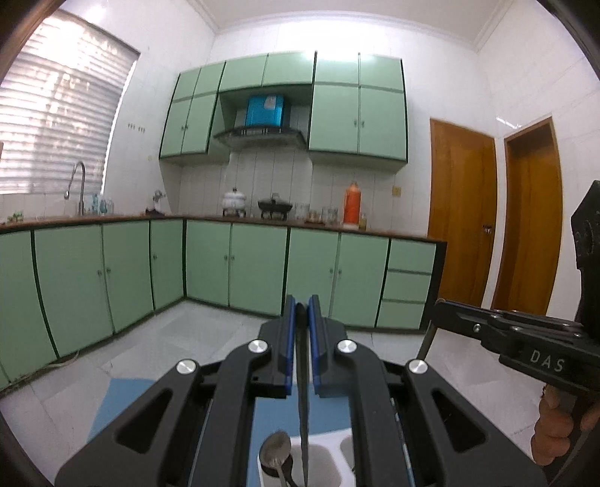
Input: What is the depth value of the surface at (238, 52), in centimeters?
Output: ~209.6cm
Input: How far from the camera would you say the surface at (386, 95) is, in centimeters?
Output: ~151.1cm
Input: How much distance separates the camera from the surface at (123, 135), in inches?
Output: ~55.1in
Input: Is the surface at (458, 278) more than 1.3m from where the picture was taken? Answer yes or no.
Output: Yes
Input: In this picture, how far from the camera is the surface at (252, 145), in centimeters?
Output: ~208.2cm
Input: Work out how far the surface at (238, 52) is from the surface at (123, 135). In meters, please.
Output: ~1.836m
